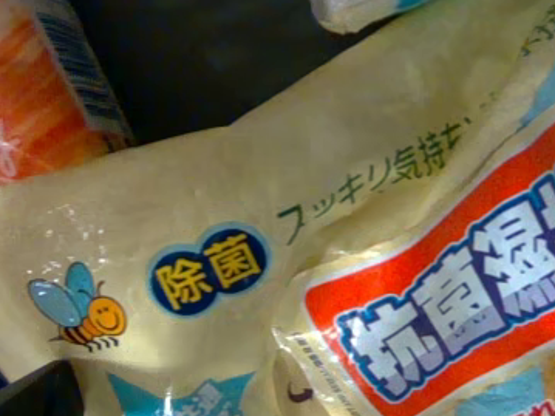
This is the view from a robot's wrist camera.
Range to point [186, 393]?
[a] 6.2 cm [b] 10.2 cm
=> b
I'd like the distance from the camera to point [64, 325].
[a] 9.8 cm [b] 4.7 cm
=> a
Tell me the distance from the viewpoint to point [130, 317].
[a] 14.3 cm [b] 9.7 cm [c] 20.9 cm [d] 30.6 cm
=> b
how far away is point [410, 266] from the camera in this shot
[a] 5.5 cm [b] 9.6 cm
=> b
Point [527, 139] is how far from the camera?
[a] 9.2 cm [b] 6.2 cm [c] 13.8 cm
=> a
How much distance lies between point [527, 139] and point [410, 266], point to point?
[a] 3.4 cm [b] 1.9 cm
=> a
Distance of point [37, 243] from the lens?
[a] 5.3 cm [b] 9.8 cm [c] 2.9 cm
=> b
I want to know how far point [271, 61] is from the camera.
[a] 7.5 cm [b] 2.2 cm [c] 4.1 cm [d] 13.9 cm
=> d
